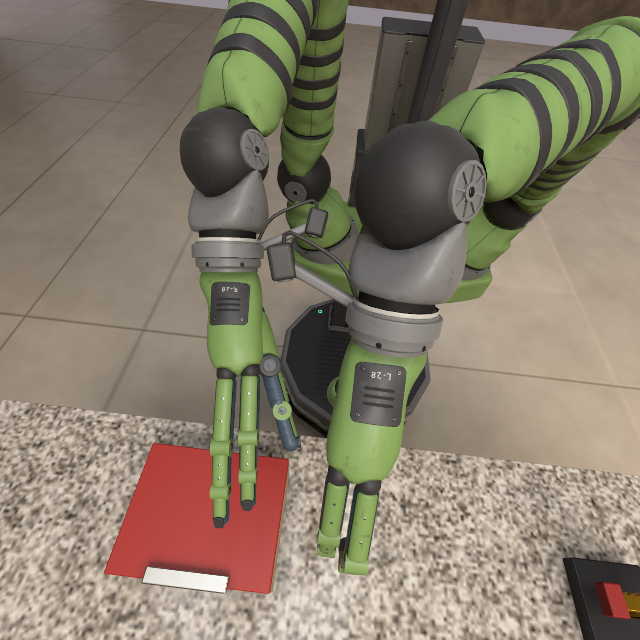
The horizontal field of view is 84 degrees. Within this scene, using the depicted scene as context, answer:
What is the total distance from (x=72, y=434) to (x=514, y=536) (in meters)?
0.664

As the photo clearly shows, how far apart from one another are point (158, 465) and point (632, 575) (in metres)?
0.627

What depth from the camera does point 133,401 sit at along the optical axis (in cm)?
154.9

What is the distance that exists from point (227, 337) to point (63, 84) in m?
4.493

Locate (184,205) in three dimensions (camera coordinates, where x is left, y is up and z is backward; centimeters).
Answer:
(92.2, 77.9, -238.9)

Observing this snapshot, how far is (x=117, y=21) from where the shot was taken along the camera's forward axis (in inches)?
179.37

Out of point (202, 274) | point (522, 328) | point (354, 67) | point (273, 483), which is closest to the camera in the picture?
point (202, 274)

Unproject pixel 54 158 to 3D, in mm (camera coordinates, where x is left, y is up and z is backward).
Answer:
(1981, 1205, -2620)

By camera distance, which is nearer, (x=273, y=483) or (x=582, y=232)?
(x=273, y=483)

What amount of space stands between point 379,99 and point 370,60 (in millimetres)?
4432

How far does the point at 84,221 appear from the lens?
87.70 inches

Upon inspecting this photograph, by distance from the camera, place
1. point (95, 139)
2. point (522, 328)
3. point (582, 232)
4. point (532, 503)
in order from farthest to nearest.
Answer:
point (95, 139) > point (582, 232) > point (522, 328) > point (532, 503)

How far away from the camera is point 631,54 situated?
0.271 metres

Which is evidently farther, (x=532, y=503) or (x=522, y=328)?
(x=522, y=328)

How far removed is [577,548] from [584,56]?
58.5cm

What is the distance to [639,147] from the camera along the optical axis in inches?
132.65

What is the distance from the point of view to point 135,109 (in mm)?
3160

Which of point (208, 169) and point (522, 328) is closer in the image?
point (208, 169)

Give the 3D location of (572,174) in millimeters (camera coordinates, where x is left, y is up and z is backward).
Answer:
(-395, 228, -549)

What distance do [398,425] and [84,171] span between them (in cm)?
312.6

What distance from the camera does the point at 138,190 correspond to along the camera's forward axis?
96.66 inches

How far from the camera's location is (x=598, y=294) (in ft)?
7.018

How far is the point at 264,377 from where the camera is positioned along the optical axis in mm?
319
